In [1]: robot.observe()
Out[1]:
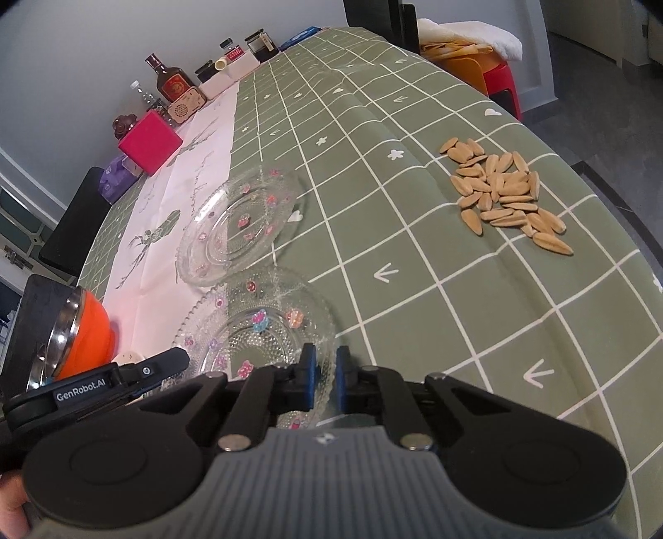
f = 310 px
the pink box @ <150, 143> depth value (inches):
22.9
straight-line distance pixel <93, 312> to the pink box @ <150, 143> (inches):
18.8
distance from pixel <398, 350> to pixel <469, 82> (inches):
31.1
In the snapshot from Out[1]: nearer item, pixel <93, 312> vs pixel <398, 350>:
pixel <398, 350>
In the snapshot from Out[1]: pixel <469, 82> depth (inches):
24.6
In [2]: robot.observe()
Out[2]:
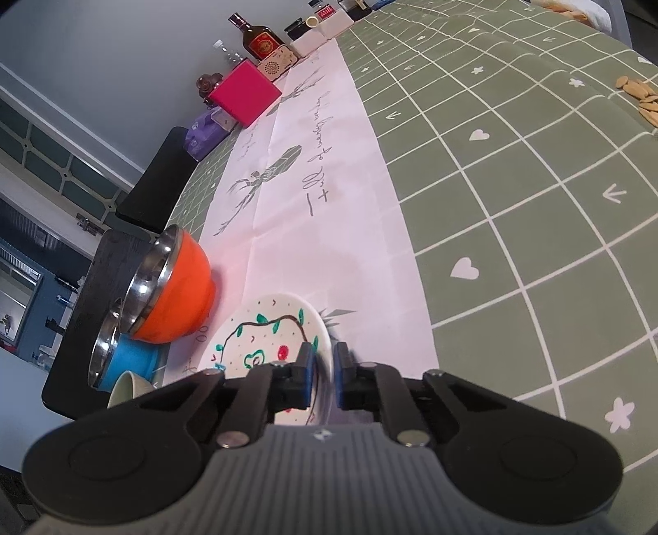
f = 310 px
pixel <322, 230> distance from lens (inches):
9.4
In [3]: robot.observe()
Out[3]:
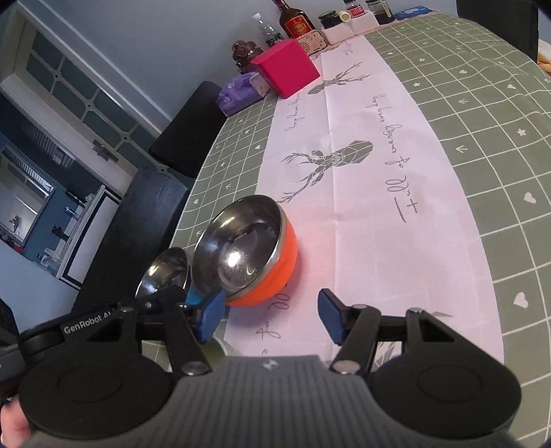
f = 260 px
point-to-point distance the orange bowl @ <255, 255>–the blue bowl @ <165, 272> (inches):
6.1
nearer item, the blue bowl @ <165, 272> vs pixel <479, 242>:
pixel <479, 242>
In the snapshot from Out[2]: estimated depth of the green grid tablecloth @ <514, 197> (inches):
5.7
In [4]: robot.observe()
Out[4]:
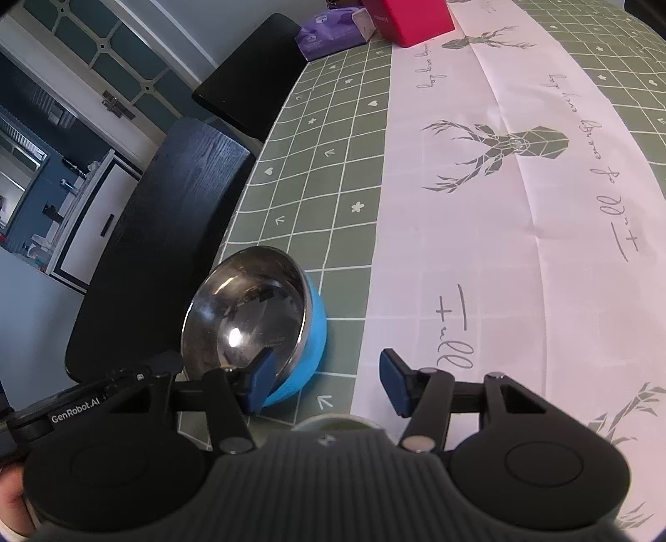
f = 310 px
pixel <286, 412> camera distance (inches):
9.7
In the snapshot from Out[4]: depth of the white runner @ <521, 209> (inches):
8.7
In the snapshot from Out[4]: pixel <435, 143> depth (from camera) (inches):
11.6
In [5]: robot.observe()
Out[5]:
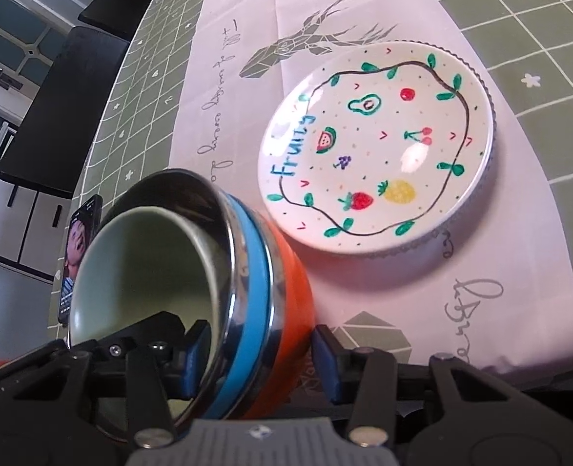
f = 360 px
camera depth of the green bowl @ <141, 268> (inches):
6.1
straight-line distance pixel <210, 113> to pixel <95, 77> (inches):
17.4
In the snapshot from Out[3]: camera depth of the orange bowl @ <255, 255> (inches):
11.1
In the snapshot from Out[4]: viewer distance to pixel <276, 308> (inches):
9.7
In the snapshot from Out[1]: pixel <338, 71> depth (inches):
15.4
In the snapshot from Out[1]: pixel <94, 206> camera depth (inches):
28.1
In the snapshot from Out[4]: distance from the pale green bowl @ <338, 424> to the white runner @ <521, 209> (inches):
8.6
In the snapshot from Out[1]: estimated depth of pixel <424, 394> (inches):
3.2
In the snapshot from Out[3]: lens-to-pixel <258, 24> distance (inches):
27.1
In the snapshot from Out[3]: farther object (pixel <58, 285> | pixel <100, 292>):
pixel <58, 285>
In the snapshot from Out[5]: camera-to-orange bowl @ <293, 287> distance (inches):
5.0
